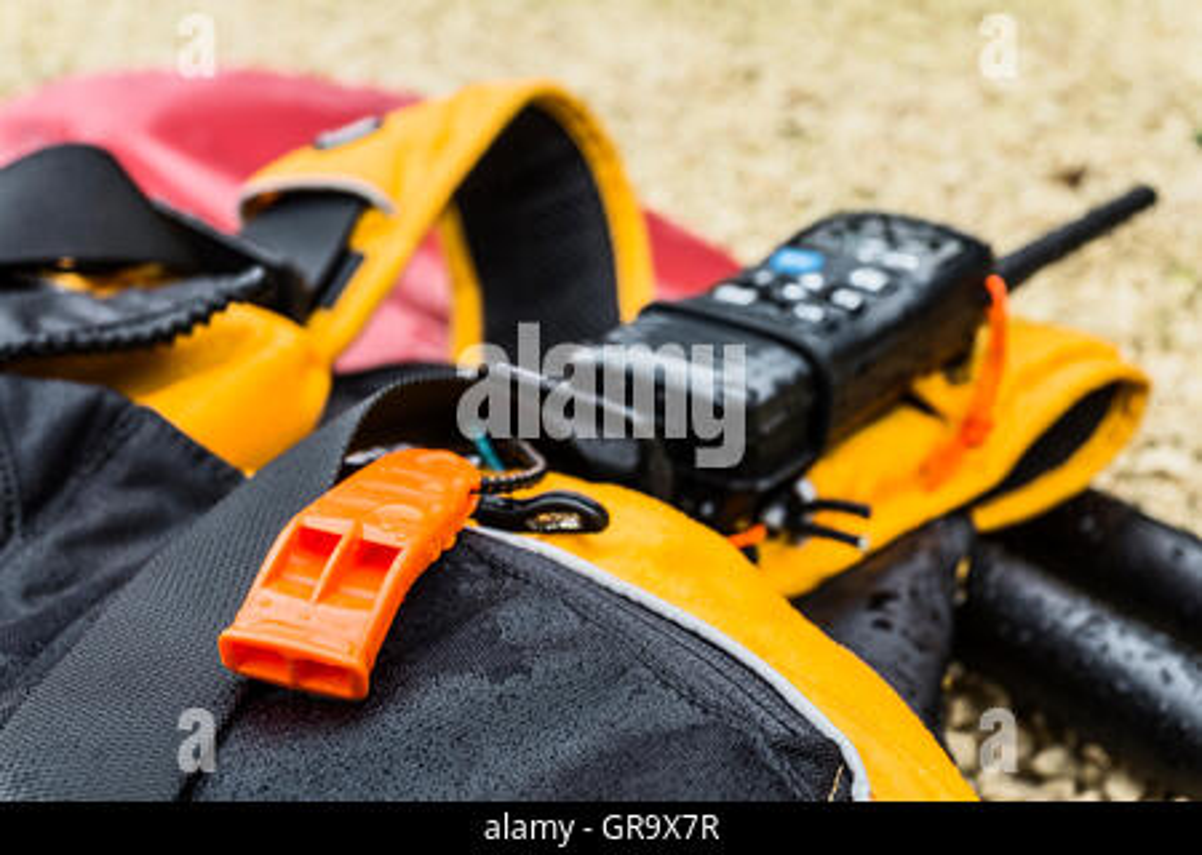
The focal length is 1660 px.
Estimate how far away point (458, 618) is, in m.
0.326
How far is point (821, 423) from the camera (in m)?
0.424
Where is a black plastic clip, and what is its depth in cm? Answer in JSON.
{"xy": [543, 514], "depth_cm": 35.6}
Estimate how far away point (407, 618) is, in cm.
32.4
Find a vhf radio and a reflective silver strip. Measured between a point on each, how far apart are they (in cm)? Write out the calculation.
Vhf radio: at (797, 354), depth: about 41.6 cm
Reflective silver strip: at (709, 637), depth: about 33.1 cm
Offset across the image: about 6.6 cm
Depth offset = 41.6 - 33.1 = 8.5 cm
Straight-line distance = sqrt(offset across the image^2 + depth offset^2) = sqrt(6.6^2 + 8.5^2) = 10.8 cm
